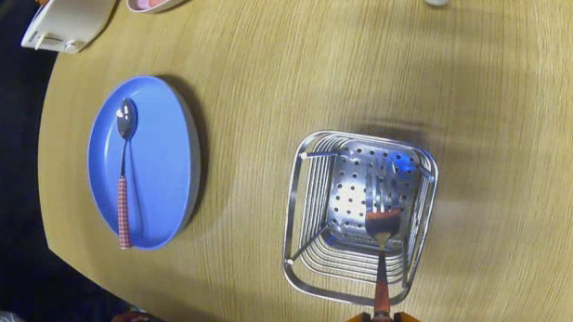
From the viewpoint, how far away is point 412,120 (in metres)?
0.226

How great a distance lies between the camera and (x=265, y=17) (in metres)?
0.283

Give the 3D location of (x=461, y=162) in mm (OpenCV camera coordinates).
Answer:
(135, -1, 210)

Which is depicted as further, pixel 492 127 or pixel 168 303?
pixel 168 303

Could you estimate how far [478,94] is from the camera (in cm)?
20.4

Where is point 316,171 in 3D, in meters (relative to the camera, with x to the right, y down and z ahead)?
(0.022, 0.009, 0.224)

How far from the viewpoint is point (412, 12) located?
22.5cm

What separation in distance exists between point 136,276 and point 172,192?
0.614 ft

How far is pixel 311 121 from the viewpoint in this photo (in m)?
0.261

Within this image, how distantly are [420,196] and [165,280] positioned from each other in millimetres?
334

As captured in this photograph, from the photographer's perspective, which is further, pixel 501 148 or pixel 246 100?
pixel 246 100

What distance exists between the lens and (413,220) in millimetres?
216

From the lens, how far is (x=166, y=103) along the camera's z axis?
0.311 meters

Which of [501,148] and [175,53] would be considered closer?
[501,148]

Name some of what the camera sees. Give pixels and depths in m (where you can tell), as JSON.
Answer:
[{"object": "fork", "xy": [382, 257]}, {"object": "white lidded box", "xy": [80, 2]}, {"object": "spoon", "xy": [124, 175], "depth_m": 0.349}, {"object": "blue plate", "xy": [162, 161], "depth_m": 0.325}, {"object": "wire cutlery holder", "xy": [302, 222]}]

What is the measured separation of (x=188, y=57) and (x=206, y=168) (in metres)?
0.148

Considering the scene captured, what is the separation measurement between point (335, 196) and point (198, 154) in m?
0.144

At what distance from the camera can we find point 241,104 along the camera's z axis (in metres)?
0.290
